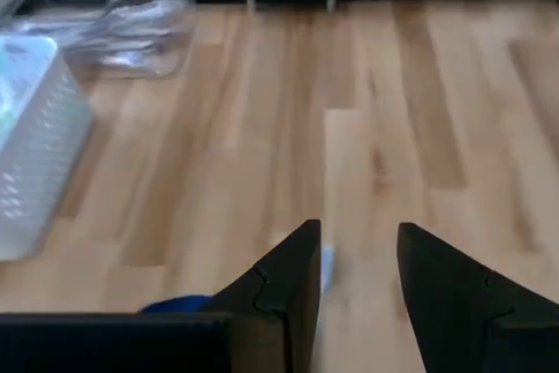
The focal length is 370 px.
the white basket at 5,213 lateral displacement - Left: 255 mm
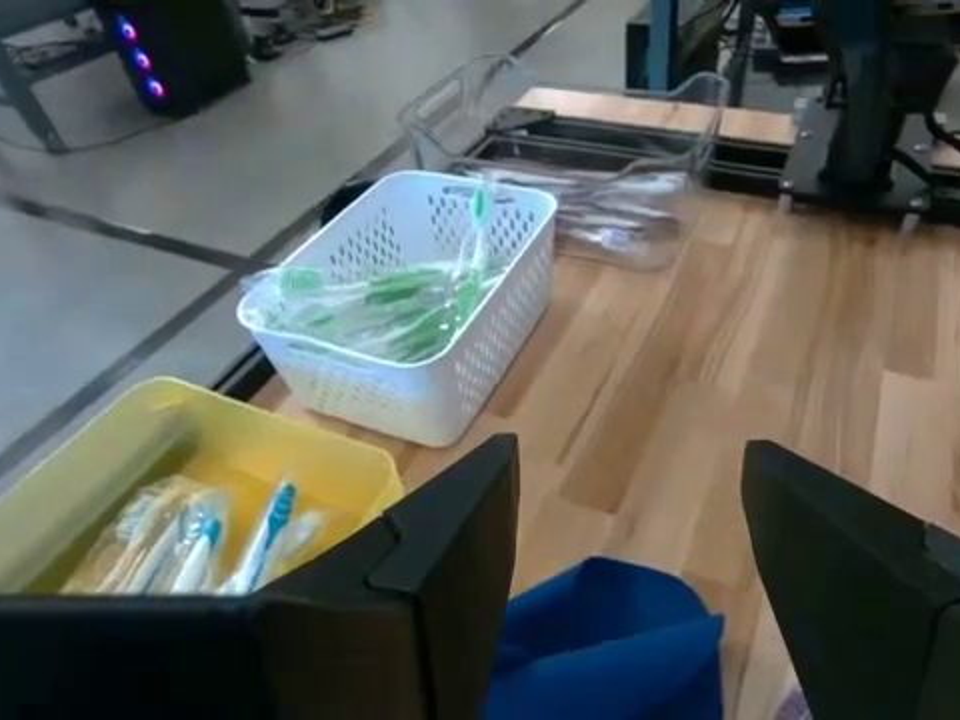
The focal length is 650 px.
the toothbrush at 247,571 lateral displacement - Left: 174 mm
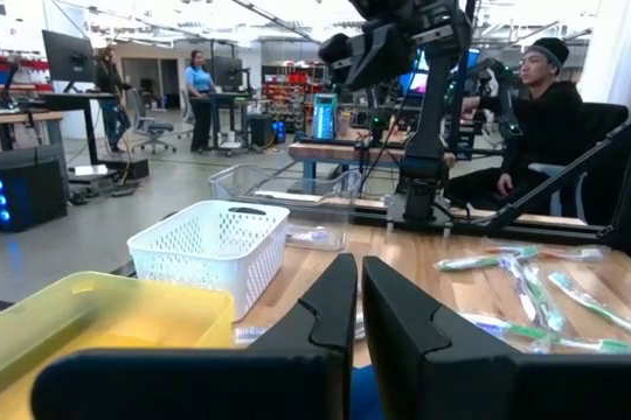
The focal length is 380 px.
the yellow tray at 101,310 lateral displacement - Left: 258 mm
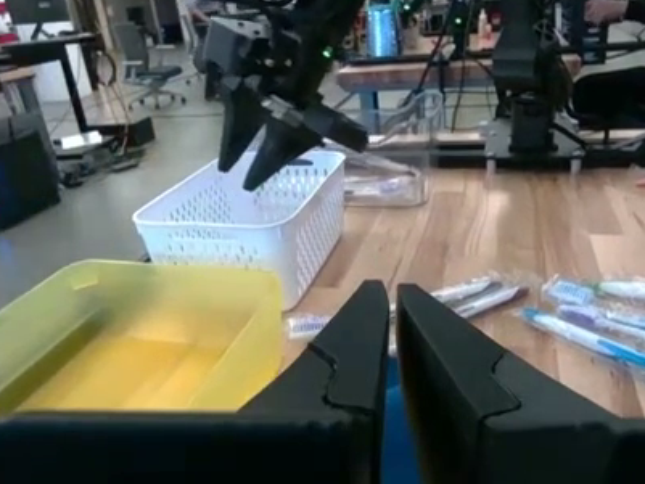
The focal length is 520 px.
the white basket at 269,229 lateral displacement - Left: 70 mm
